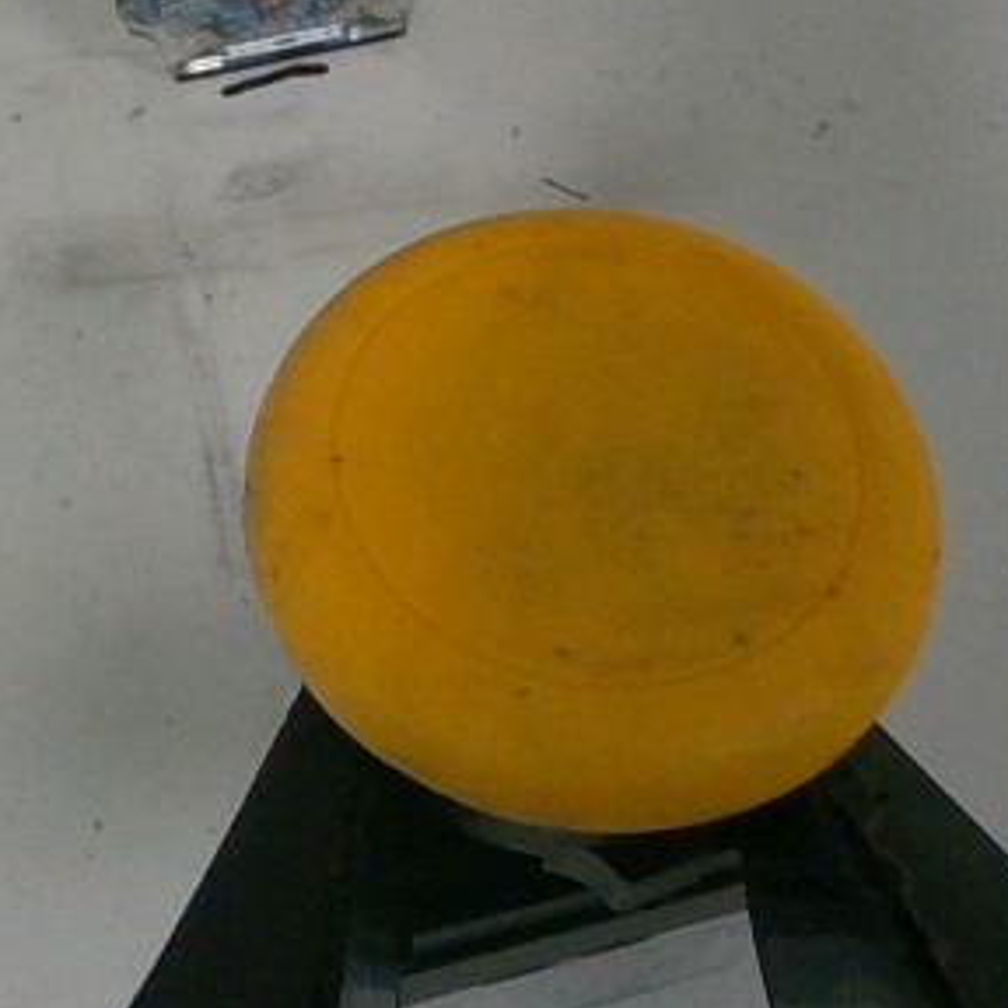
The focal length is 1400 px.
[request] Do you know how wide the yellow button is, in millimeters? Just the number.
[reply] 37
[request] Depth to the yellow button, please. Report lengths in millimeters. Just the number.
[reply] 72
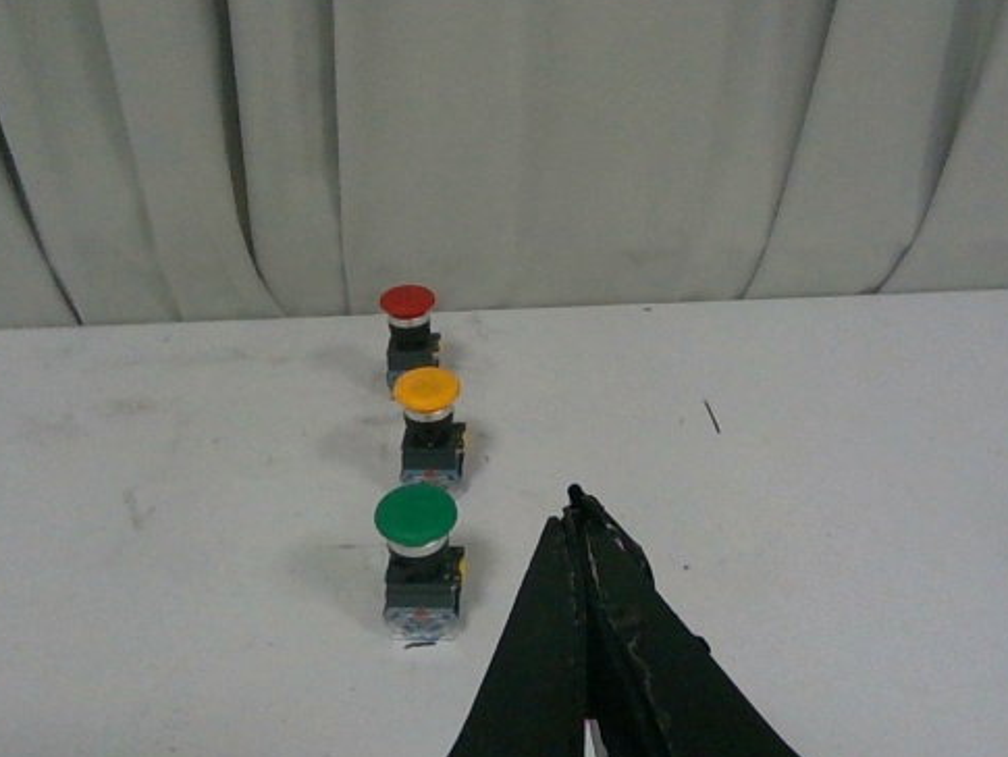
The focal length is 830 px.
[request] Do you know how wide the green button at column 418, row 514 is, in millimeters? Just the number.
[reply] 37
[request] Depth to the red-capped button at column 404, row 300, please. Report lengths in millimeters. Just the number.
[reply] 563
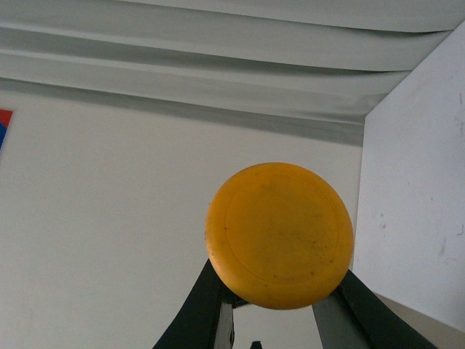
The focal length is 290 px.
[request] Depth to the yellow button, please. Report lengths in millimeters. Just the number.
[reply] 69
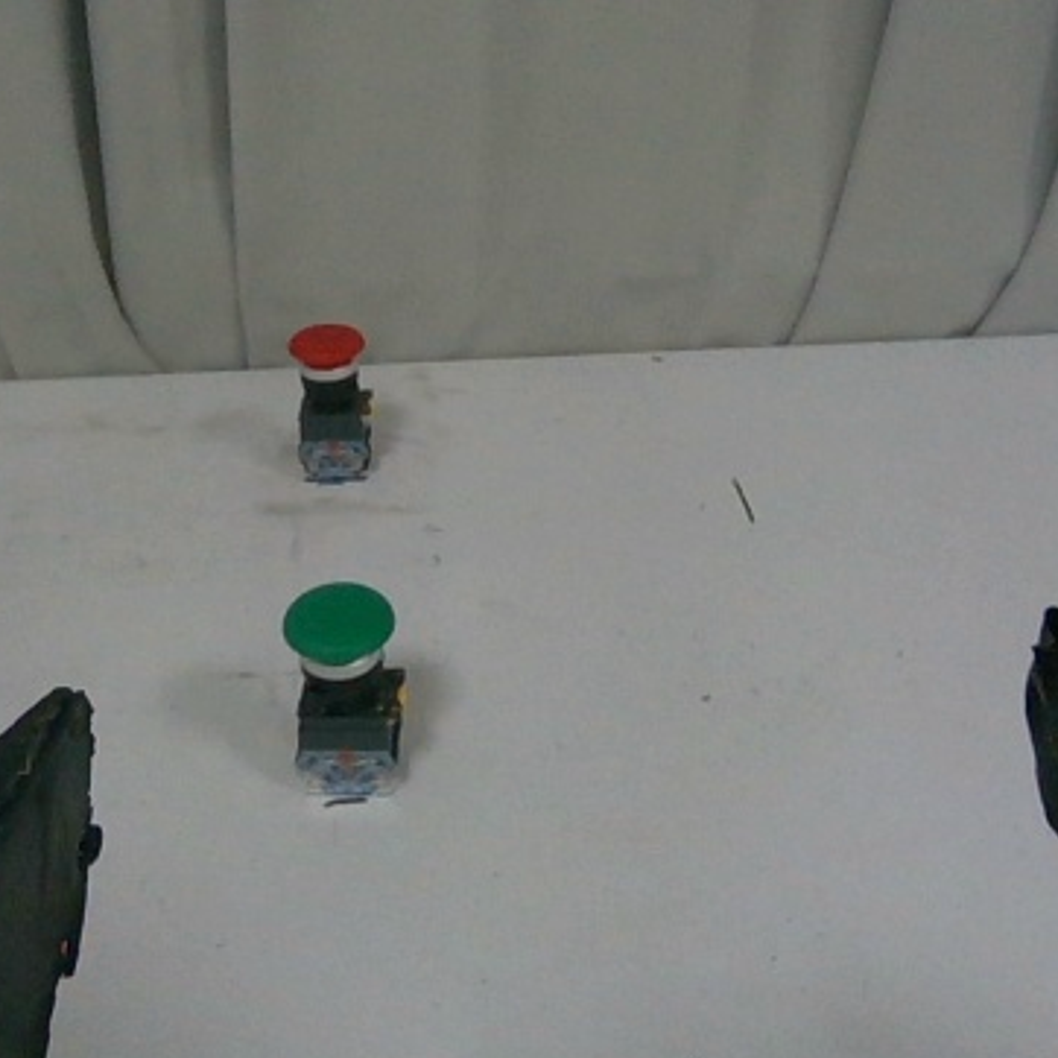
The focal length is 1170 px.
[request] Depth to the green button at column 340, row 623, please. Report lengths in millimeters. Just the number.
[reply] 393
